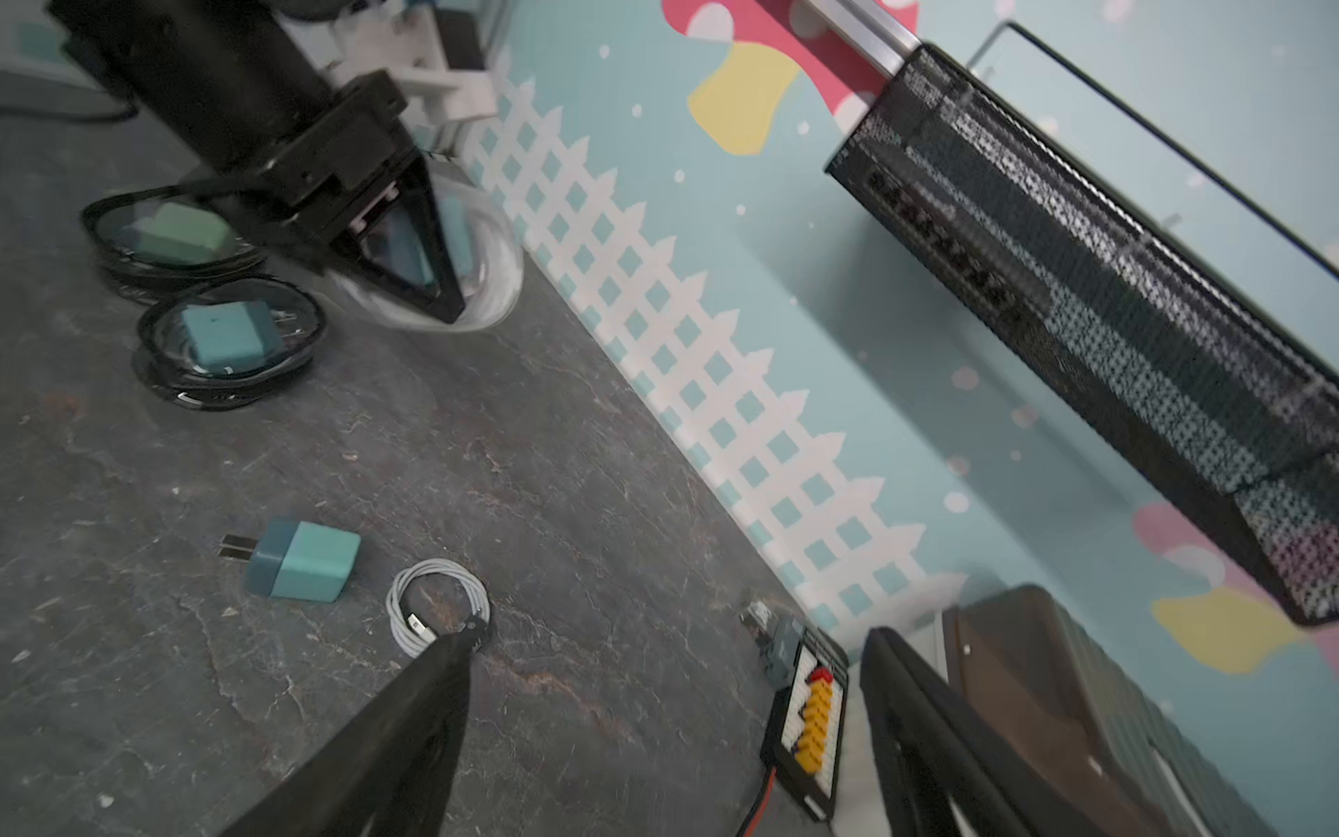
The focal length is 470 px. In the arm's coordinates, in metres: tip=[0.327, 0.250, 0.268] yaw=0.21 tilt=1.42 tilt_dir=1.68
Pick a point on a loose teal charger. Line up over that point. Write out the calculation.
Loose teal charger: pixel (305, 559)
Where the gripper would land: below the image
Gap right in the image ≈ -0.092 m
Gap up in the image ≈ 0.109 m
Image right, in the arm's axes = (cos(yaw), sin(yaw)) = (cos(0.21), sin(0.21)) = (0.978, 0.208)
Image up, in the arm's axes = (-sin(yaw), cos(yaw)) = (-0.208, 0.978)
Move = gap right · image right + gap up · image up = -0.092 · (0.978, 0.208) + 0.109 · (-0.208, 0.978) = (-0.113, 0.087) m
New position = tip + move = (0.327, 0.250) + (-0.113, 0.087) = (0.214, 0.337) m
Length of the move = √((-0.113)² + 0.087²) = 0.143 m
Lined up before moving (within 0.02 m)? 0.143 ≥ 0.02, so no
